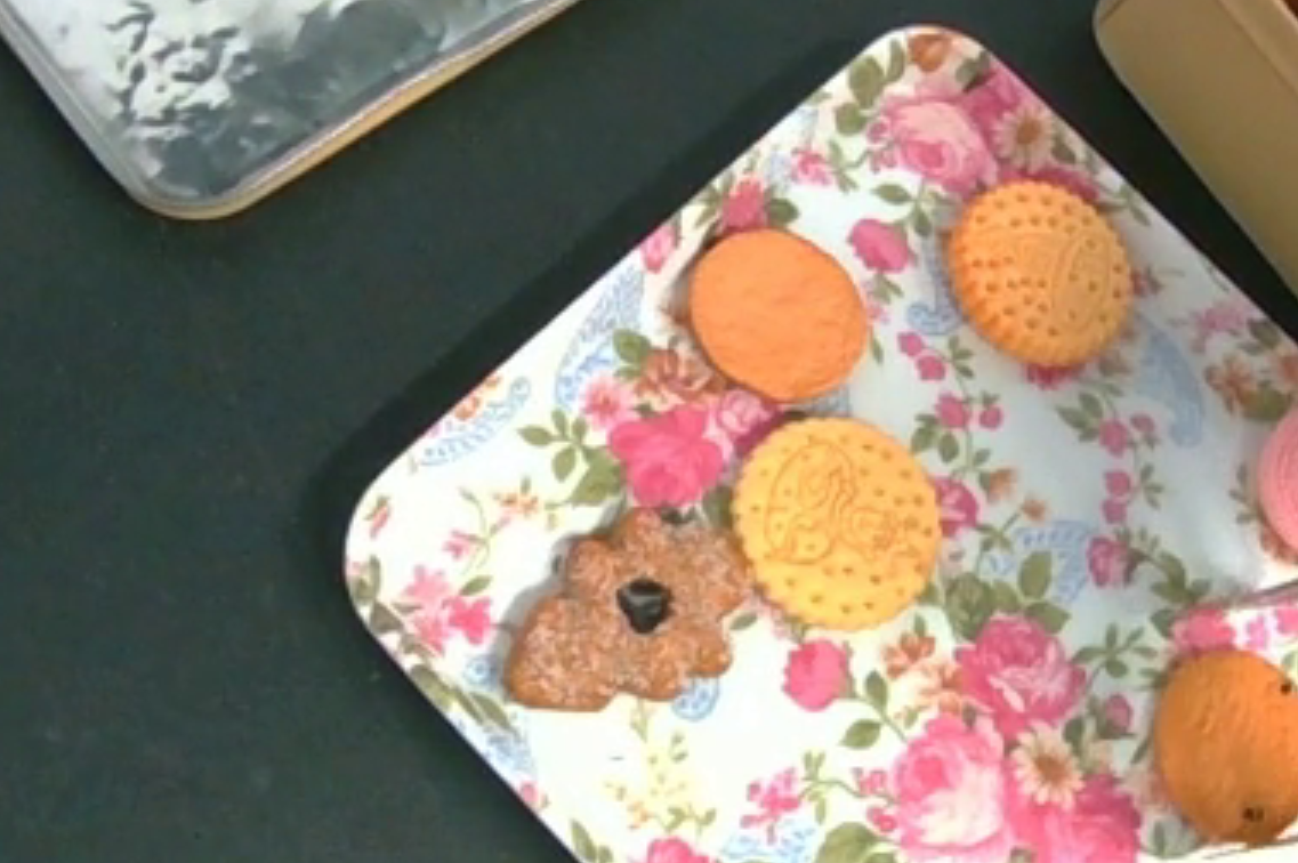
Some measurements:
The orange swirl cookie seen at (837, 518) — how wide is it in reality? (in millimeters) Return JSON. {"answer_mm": 48}
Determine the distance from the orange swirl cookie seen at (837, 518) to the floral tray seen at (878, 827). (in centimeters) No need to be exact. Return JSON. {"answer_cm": 6}
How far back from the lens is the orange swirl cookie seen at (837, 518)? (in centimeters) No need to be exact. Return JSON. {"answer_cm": 33}
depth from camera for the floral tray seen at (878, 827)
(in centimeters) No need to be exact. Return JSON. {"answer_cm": 31}
